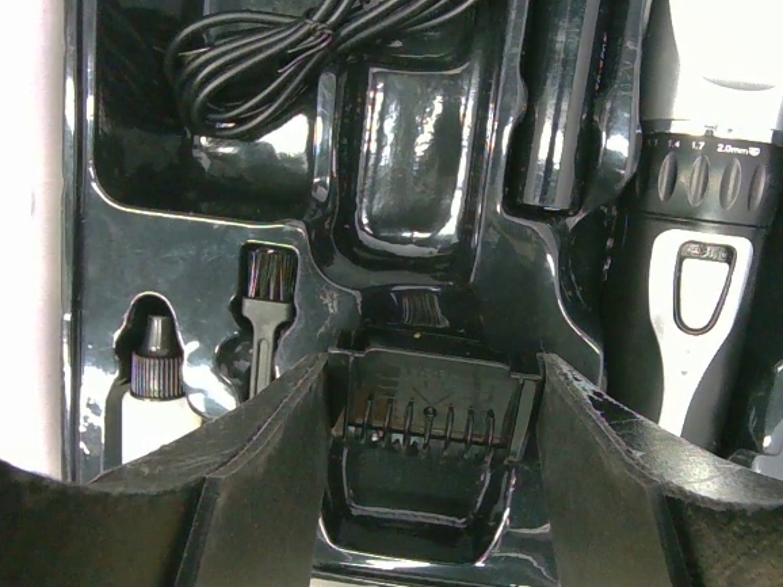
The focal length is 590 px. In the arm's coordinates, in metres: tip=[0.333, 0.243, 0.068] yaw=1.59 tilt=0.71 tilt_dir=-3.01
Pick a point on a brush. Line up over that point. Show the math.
Brush: at (271, 269)
Spot straight below the gripper: (436, 373)
Offset right in the picture ≈ -0.042 m
Offset up in the picture ≈ 0.027 m
Picture right, in the arm's axes = (cos(yaw), sin(yaw)) = (cos(1.59), sin(1.59)) = (-0.019, 1.000)
Picture up, in the arm's axes = (-sin(yaw), cos(yaw)) = (-1.000, -0.019)
Move = offset right × picture right + offset up × picture up = -0.042 × (-0.019, 1.000) + 0.027 × (-1.000, -0.019) = (-0.026, -0.043) m
Goal = tip + move = (0.333, 0.243) + (-0.026, -0.043) = (0.307, 0.200) m
Length of the move = √((-0.026)² + (-0.043)²) = 0.050 m
Lined up already (within 0.02 m)? 0.050 ≥ 0.02, so no
